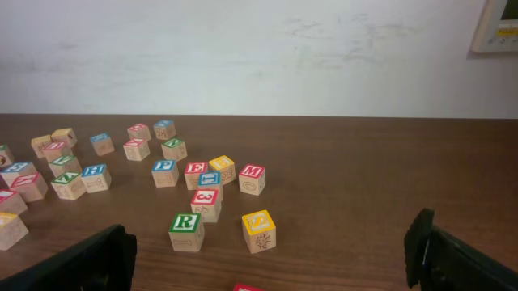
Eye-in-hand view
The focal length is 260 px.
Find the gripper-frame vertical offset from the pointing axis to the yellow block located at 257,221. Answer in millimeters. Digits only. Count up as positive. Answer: -129
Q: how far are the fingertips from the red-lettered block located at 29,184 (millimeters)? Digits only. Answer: 440
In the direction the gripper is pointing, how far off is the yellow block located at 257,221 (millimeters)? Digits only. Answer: 159
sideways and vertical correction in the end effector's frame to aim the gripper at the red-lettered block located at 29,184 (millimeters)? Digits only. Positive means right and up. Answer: [-335, -140]
